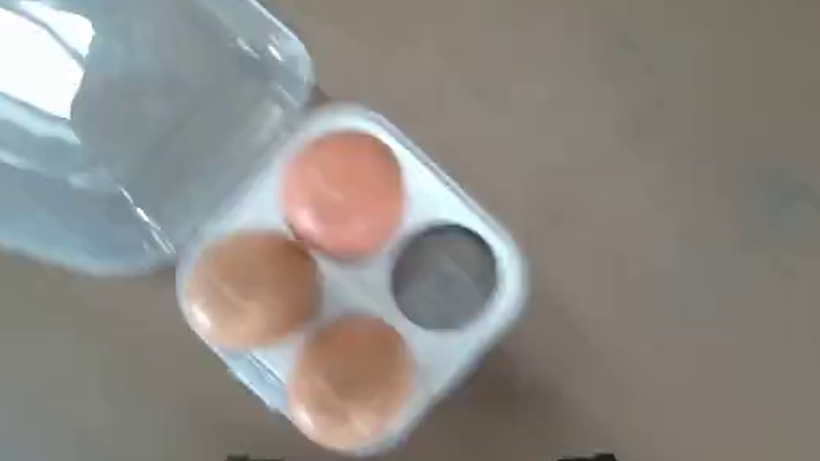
(1) I'd like to know the width of the smooth orange-brown egg seen at (x=342, y=194). Roughly is fine.
Solution: Roughly 40 mm
(2) i need the depth for the smooth orange-brown egg seen at (x=342, y=194)
Roughly is fine.
Solution: Roughly 194 mm
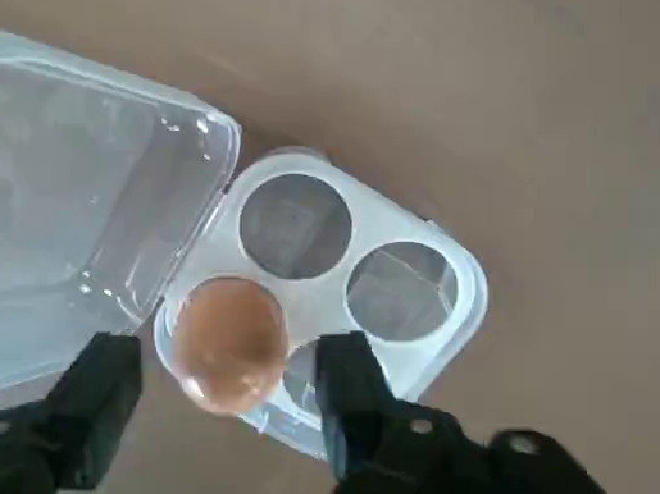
(3) I'd like to know the width of the egg. Roughly is fine.
Solution: Roughly 41 mm
(4) i need the depth for the egg
Roughly is fine.
Solution: Roughly 169 mm
